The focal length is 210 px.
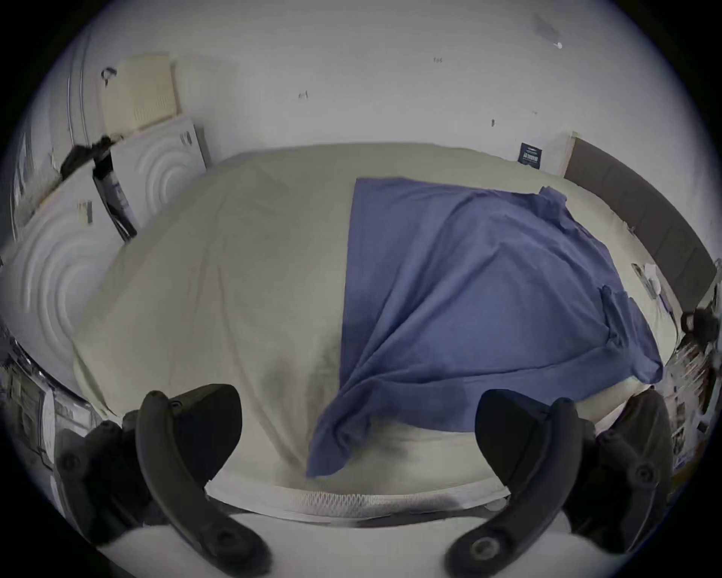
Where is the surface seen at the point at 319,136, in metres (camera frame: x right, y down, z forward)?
(-0.213, -0.777, 0.883)

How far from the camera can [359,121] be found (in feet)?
2.726

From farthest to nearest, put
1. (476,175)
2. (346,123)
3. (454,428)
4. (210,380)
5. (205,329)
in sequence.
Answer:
(346,123) > (476,175) > (205,329) > (210,380) > (454,428)

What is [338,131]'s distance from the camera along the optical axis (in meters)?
0.869

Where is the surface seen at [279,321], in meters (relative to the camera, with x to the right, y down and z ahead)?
(-0.088, 0.034, 0.218)

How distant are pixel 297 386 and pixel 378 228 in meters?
0.244

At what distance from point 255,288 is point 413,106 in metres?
1.085

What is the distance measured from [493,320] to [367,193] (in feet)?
1.025

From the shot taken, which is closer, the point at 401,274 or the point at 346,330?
the point at 346,330

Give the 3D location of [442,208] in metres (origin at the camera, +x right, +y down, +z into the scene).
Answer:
(0.144, -0.144, 0.343)

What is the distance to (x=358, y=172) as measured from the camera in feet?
1.625

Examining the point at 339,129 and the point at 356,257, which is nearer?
the point at 356,257

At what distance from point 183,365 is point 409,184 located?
49.3cm

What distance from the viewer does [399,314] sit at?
8.45 inches

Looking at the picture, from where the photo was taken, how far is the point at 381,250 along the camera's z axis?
28.4 centimetres

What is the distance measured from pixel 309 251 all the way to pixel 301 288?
0.067m

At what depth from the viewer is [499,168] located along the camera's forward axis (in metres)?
0.639

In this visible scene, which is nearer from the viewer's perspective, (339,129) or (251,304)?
(251,304)

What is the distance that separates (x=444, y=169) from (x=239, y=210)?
565mm

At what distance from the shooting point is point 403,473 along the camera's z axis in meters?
0.127

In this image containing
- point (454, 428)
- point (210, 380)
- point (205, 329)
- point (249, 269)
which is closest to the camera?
point (454, 428)

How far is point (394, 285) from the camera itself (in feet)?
0.791

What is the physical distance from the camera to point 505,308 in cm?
21.7
